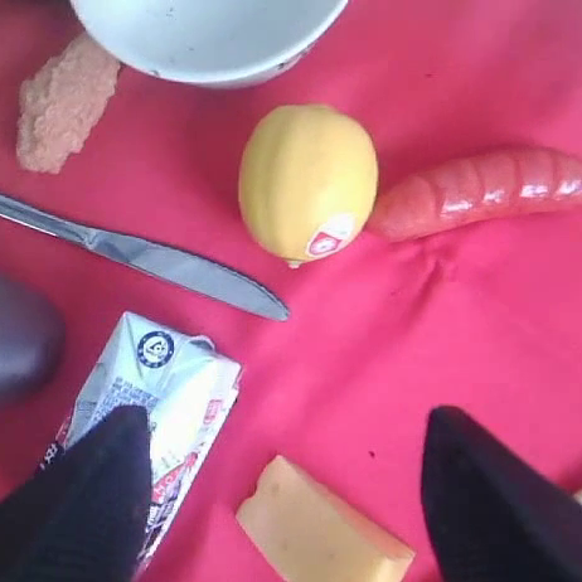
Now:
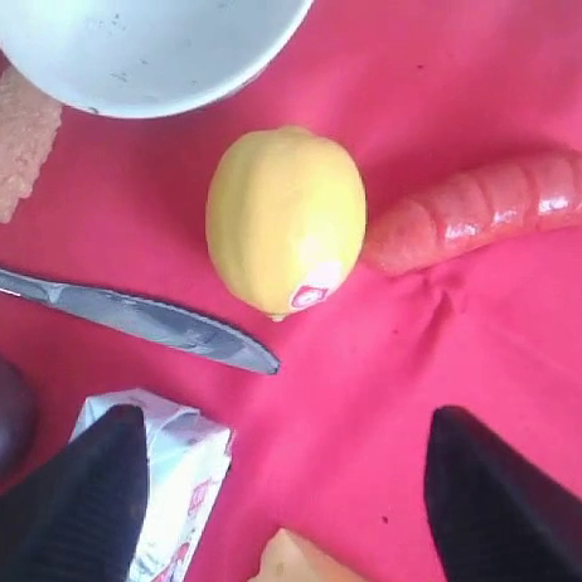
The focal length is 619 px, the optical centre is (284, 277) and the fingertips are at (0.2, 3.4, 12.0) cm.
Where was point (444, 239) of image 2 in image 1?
[441, 210]
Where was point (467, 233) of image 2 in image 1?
[462, 207]
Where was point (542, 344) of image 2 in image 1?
[518, 311]
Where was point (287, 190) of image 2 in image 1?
[313, 151]
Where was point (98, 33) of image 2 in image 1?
[154, 22]
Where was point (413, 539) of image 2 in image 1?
[396, 474]
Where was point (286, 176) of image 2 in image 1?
[313, 140]
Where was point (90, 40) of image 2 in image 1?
[146, 28]
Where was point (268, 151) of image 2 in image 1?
[299, 119]
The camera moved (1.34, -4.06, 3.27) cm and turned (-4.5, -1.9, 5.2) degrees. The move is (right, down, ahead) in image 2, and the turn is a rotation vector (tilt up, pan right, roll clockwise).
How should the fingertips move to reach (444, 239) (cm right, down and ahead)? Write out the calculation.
In image 1: (441, 210)
Lens distortion: small
With the camera's turn undone = (441, 210) rotated by (4.5, 1.9, -5.2) degrees = (456, 144)
Disparity in y = 144 - 239 = -95 px
Pixels from centre = 144 - 277 = -133 px
Depth = (focal length * move down - pixels from centre * move ahead) / disparity = (619 * (-4.06) - (-133) * 3.27) / (-95) = (-2513.14 - (-434.91)) / (-95) = -2078.23 / (-95) = 21.9 cm
Right of the camera = (x - centre x) * depth / focal length = (444 - 284) * 21.9 / 619 = 5.7 cm
Down from the camera = (y - centre y) * depth / focal length = (239 - 277) * 21.9 / 619 = -1.3 cm
From the fingertips = (right, down, depth) - fingertips = (5.7, -1.3, 21.9) - (0.2, 3.4, 12.0) = (5.5, -4.7, 9.9) cm
Between the fingers? no
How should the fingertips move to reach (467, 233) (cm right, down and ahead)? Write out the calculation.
In image 1: (462, 207)
Lens distortion: small
With the camera's turn undone = (462, 207) rotated by (4.5, 1.9, -5.2) degrees = (477, 139)
Disparity in y = 139 - 233 = -94 px
Pixels from centre = 139 - 277 = -138 px
Depth = (focal length * move down - pixels from centre * move ahead) / disparity = (619 * (-4.06) - (-138) * 3.27) / (-94) = (-2513.14 - (-451.26)) / (-94) = -2061.88 / (-94) = 21.9 cm
Right of the camera = (x - centre x) * depth / focal length = (467 - 284) * 21.9 / 619 = 6.5 cm
Down from the camera = (y - centre y) * depth / focal length = (233 - 277) * 21.9 / 619 = -1.6 cm
From the fingertips = (right, down, depth) - fingertips = (6.5, -1.6, 21.9) - (0.2, 3.4, 12.0) = (6.3, -5.0, 9.9) cm
Between the fingers? no
